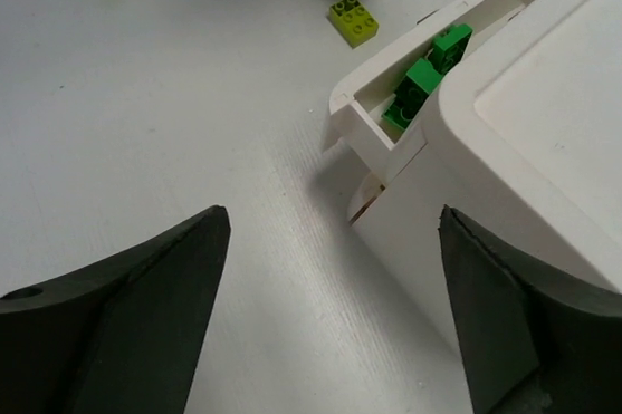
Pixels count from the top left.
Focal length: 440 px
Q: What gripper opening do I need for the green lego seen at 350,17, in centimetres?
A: 3.4 centimetres
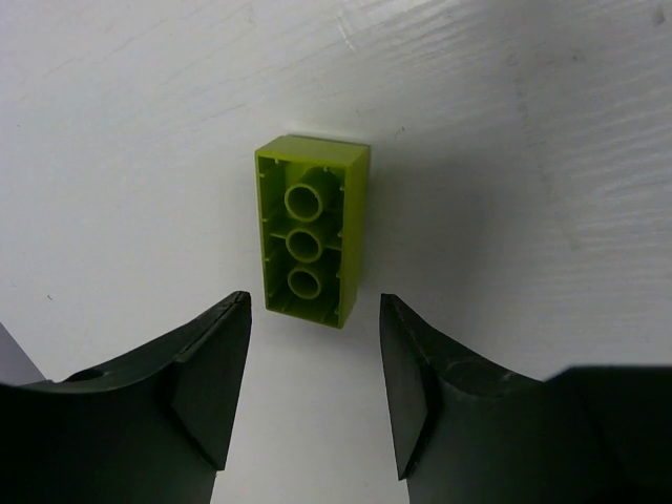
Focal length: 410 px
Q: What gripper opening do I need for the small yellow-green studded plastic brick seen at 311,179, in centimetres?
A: 3.6 centimetres
